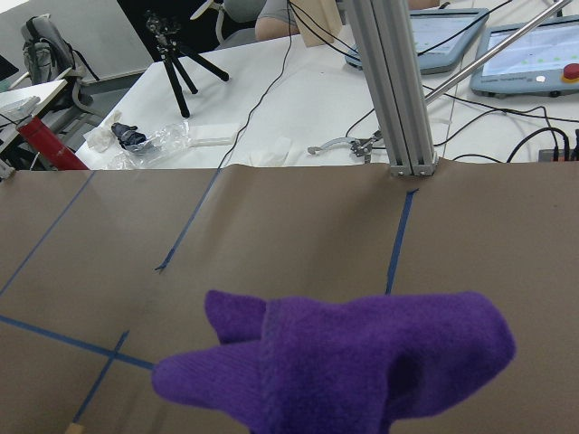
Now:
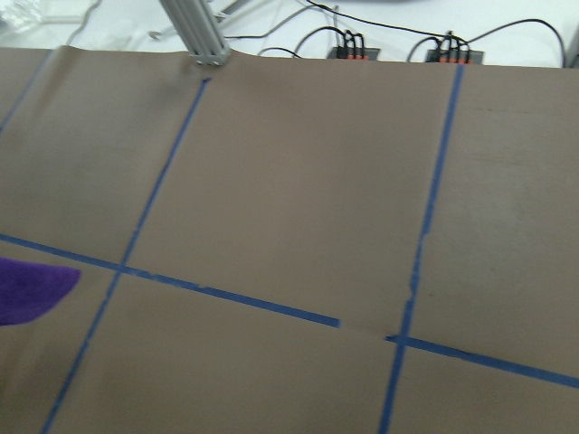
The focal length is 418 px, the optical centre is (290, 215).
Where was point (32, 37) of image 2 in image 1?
[182, 159]
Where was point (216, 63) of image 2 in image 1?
[423, 173]
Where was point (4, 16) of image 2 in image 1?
[155, 142]
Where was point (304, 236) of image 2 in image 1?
out of view
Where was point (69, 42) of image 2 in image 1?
[226, 162]
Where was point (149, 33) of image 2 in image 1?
[308, 149]
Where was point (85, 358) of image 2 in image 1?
out of view
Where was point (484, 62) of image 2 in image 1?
out of view
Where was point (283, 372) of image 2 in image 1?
out of view
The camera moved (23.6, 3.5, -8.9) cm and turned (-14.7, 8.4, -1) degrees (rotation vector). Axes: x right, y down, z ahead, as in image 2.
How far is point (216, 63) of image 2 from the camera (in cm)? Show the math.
In image 1: (423, 173)
Lens distortion: small
With the camera's turn undone = (423, 173) rotated by (14.7, -8.4, 1) degrees = (365, 65)
Shift in x = 365 - 216 = 149 px
Pixels from centre = 365 - 290 = 75 px
Depth = (focal length · move right - pixels from centre · move ahead) / shift = (418 · 23.6 - 75 · (-8.9)) / 149 = (9864.8 - (-667.5)) / 149 = 10532.3 / 149 = 70.7 cm
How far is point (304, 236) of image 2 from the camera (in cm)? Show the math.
In image 1: out of view, so can't triangulate
Depth ≈ 54.7 cm
